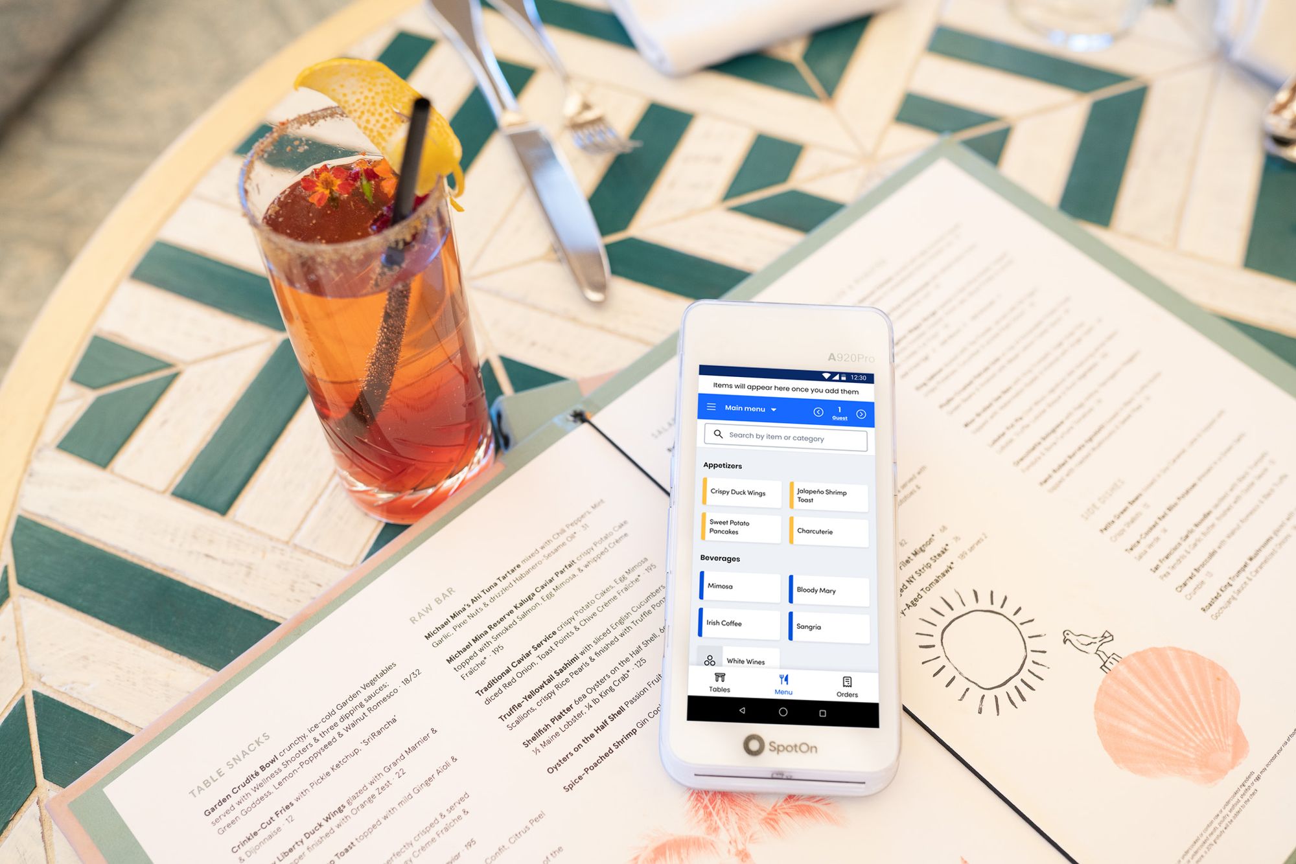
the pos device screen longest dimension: 11 cm
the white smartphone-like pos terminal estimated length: 16 cm
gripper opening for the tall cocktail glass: 6 cm
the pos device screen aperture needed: 6 cm
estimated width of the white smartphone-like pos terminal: 7 cm
